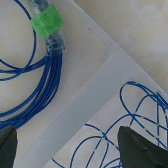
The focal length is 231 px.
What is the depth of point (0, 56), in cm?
17.5
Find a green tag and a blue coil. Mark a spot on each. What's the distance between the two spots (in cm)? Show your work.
Green tag: pixel (47, 20), depth ≈ 15.8 cm
Blue coil: pixel (56, 75), depth ≈ 18.0 cm
Gap across the image ≈ 3.6 cm
Depth gap = 18.0 - 15.8 = 2.2 cm
Straight-line distance = √(gap across the image² + depth gap²) = √(3.6² + 2.2²) = 4.2 cm
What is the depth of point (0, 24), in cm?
16.8
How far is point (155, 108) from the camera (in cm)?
20.5
